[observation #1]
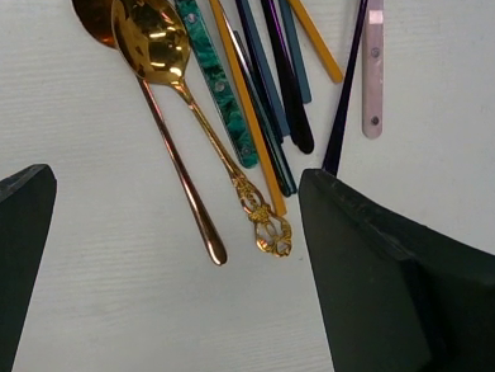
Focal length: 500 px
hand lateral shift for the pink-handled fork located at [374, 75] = right 0.125 m
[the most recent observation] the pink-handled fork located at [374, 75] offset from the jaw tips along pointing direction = 0.153 m
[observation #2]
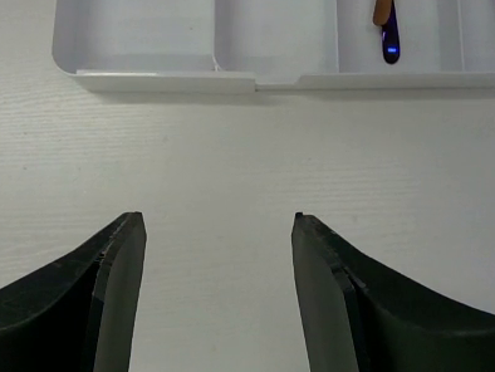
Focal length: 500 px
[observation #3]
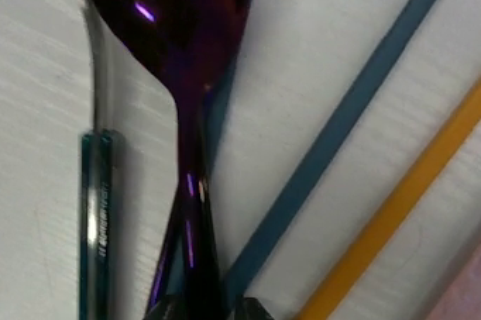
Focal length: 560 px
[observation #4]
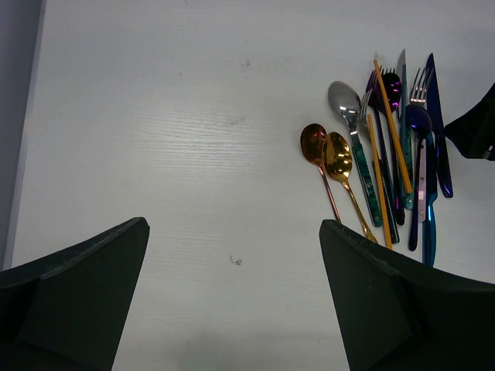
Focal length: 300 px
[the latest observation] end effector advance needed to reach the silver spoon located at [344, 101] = 0.275 m
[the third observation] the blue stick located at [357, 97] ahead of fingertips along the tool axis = 0.030 m
